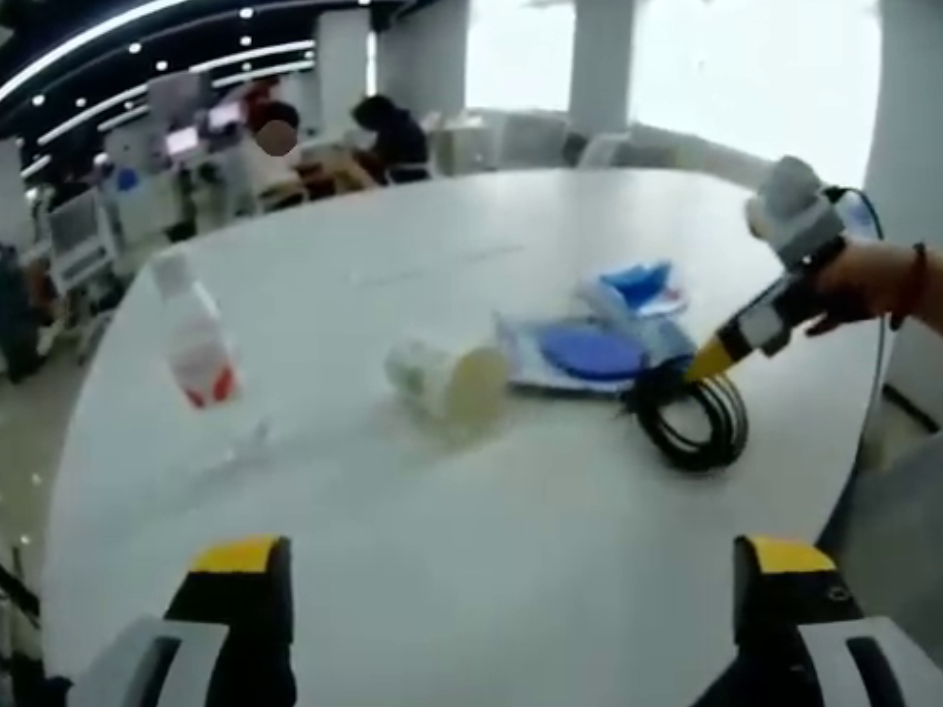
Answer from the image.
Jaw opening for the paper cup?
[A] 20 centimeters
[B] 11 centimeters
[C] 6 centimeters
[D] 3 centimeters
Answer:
C
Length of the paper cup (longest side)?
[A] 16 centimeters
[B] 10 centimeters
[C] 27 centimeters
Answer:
B
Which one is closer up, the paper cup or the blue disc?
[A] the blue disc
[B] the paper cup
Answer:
B
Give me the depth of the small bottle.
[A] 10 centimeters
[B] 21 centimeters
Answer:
B
